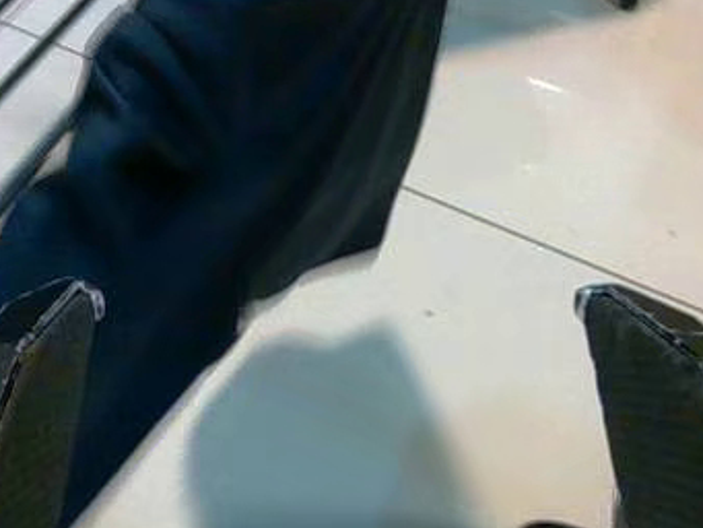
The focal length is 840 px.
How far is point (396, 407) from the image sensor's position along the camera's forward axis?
89.4 cm

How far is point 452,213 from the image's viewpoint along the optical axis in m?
1.016

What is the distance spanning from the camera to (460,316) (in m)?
0.945

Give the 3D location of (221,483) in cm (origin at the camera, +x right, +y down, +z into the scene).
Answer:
(-13.3, 22.2, 85.5)

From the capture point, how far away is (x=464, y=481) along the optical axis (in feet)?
2.813

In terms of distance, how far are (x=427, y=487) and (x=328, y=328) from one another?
198 millimetres

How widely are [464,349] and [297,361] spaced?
0.181 meters

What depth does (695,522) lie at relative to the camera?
0.085 meters

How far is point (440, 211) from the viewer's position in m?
1.018

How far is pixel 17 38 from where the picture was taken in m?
1.154

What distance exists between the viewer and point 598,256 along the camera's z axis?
982mm

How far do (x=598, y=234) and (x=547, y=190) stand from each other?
0.265ft

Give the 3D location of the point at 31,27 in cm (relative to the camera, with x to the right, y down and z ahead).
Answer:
(-46.8, -34.6, 116.5)

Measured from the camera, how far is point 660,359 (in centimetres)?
9.5

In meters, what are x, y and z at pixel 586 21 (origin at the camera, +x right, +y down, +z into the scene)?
(0.333, -0.346, 1.199)

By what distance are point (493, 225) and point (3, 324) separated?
94.2 centimetres
